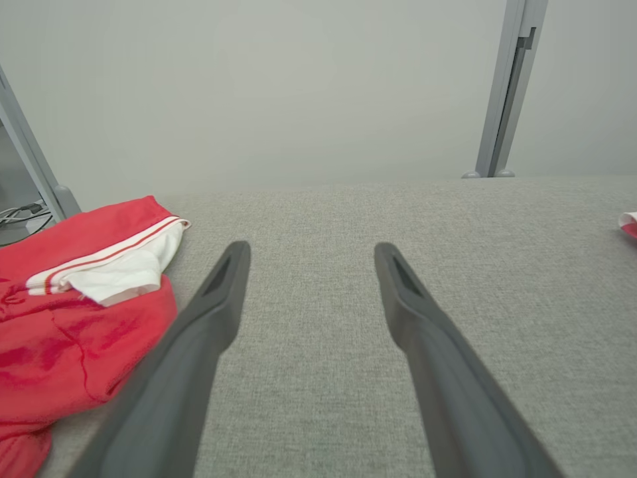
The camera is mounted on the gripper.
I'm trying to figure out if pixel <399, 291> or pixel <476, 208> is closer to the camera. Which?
Pixel <399, 291>
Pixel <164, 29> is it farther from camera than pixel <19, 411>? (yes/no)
Yes
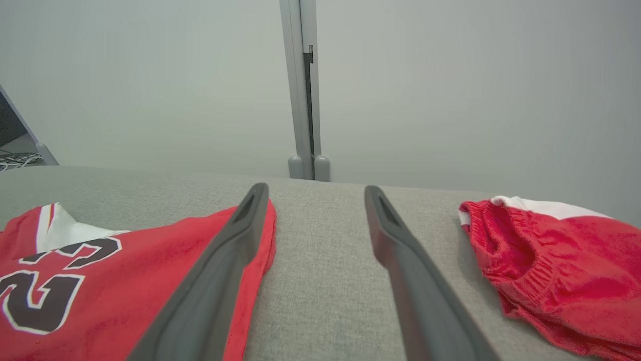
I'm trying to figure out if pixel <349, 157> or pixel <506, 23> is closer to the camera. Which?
Pixel <506, 23>
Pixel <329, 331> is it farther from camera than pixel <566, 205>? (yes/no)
No
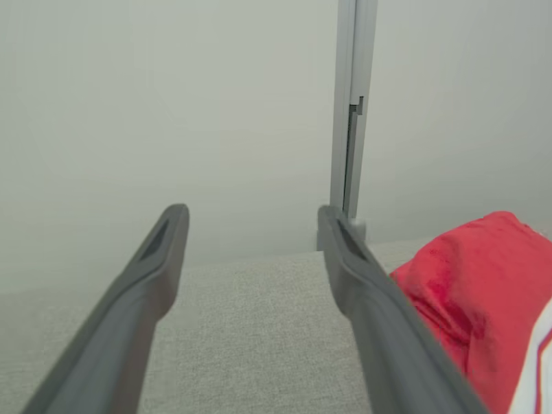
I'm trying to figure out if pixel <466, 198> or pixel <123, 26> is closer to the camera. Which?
Pixel <123, 26>
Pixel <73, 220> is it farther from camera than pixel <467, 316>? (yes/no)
Yes
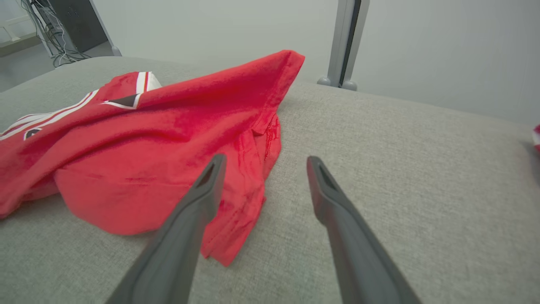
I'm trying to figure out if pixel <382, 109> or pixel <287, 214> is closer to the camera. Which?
Pixel <287, 214>
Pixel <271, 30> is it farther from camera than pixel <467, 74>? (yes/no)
Yes
